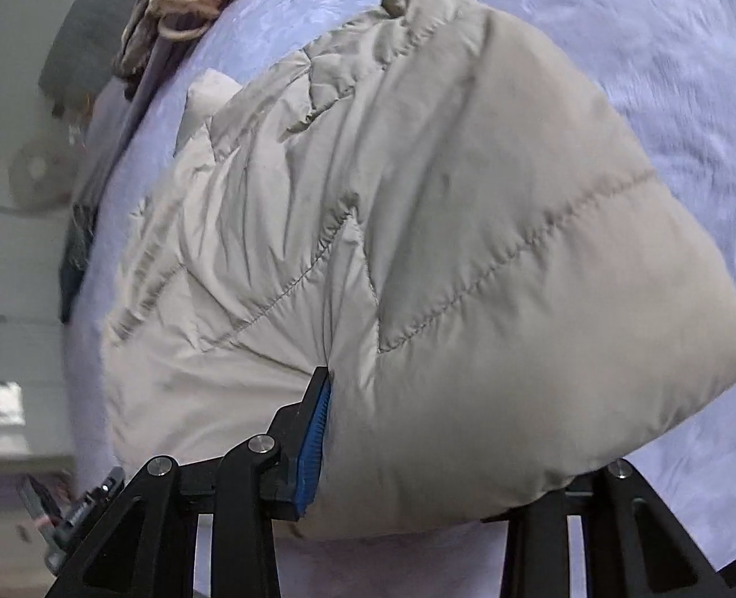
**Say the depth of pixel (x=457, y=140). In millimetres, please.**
Roughly 85 mm.

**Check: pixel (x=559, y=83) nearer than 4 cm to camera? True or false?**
false

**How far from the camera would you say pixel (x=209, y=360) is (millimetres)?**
158 mm from the camera.

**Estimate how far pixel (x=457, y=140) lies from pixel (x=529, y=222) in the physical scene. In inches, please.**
Looks like 1.3 in.

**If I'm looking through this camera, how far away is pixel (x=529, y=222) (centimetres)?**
6.8 cm, roughly.

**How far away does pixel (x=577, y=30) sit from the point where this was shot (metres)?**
0.106 m, roughly.

